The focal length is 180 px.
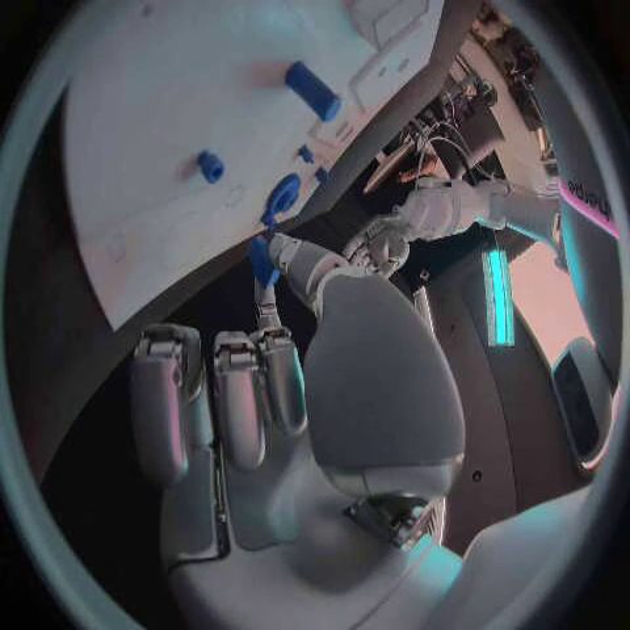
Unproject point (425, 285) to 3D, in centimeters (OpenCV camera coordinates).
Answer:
(188.2, -38.8, 250.8)

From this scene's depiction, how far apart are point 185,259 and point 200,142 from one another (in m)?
0.119

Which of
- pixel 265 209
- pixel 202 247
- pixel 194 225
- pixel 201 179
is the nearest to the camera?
pixel 201 179

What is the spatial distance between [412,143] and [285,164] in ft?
5.415

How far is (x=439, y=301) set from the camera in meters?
2.100

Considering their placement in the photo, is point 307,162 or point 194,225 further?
point 307,162

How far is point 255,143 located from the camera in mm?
114

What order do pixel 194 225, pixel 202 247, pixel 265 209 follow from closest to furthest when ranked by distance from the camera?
pixel 194 225 → pixel 202 247 → pixel 265 209

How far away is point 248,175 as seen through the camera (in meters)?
0.148

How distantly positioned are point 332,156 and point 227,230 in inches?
8.59

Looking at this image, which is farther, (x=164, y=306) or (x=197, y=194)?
(x=164, y=306)

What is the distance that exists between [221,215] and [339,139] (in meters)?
0.193

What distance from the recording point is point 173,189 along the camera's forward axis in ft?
0.264

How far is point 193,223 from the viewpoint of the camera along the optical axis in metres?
0.133

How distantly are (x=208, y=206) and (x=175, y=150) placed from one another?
0.254ft

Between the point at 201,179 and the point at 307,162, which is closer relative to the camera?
the point at 201,179

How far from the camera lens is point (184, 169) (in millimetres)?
76

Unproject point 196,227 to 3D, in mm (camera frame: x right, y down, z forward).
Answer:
(-109, -67, 141)

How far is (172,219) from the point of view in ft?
0.343

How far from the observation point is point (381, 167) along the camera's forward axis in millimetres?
1277

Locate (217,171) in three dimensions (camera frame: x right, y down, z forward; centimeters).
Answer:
(-5.7, -7.1, 8.7)

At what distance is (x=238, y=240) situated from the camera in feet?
0.822
